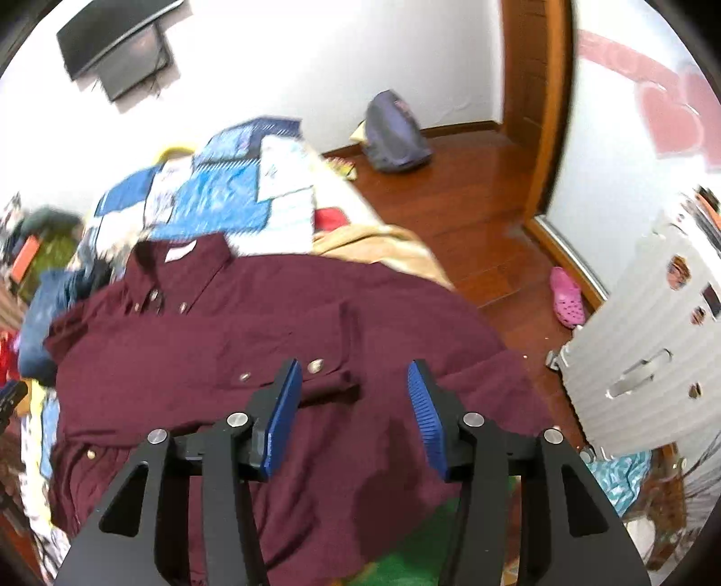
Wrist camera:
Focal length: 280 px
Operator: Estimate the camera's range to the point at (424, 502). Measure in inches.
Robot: 6.3 in.
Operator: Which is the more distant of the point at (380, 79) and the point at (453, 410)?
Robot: The point at (380, 79).
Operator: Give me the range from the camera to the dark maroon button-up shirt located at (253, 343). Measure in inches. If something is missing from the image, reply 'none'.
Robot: 11.2 in.
